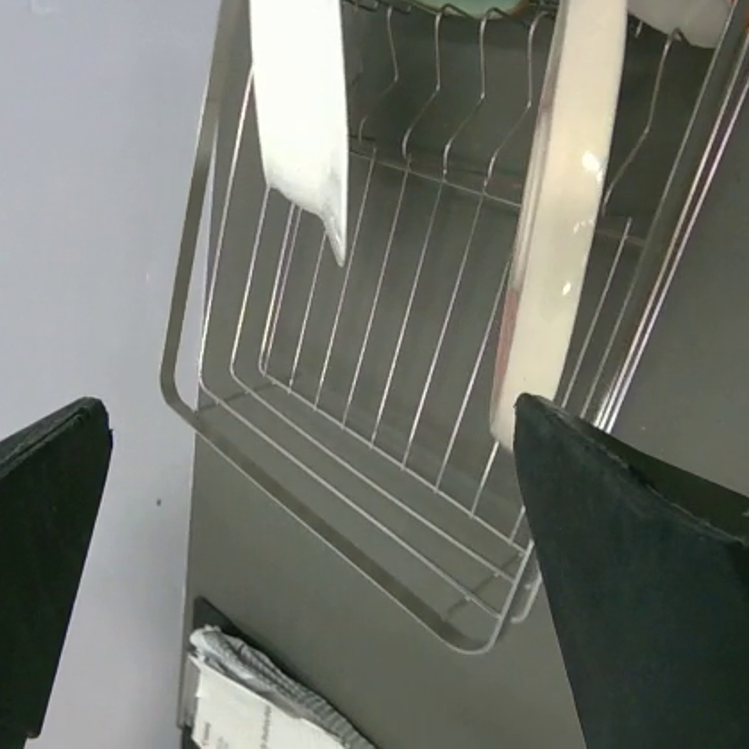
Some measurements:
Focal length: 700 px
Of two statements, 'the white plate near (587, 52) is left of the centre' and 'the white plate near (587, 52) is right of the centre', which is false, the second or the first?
the first
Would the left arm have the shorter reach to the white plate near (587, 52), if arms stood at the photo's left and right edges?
no
